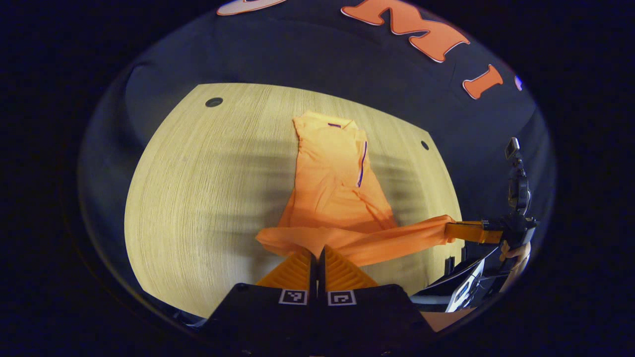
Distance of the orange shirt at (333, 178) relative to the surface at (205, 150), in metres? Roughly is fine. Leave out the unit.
0.31
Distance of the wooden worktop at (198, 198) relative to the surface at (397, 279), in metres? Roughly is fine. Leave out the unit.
0.47
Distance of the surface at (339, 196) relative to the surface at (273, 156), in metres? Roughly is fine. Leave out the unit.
0.18
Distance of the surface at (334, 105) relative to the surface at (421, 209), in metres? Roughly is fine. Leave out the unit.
0.46
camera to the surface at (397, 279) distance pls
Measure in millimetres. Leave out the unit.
260
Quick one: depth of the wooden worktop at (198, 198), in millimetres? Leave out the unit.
247
